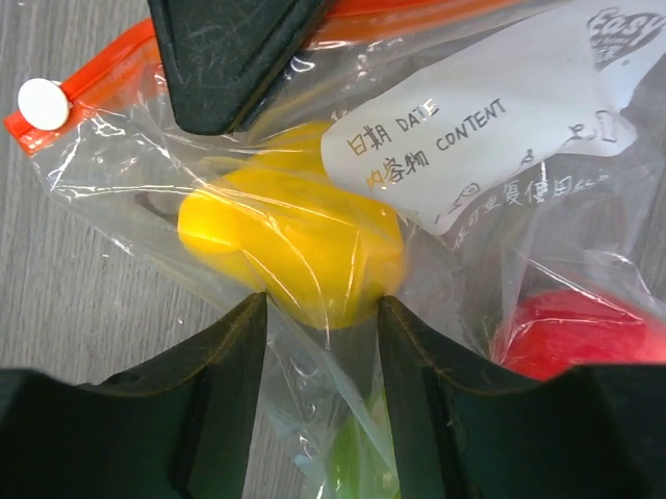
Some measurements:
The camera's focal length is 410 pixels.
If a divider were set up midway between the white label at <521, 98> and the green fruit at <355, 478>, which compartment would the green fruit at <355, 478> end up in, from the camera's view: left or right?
Left
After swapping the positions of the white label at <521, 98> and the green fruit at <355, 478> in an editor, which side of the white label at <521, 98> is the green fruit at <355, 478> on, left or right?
Right
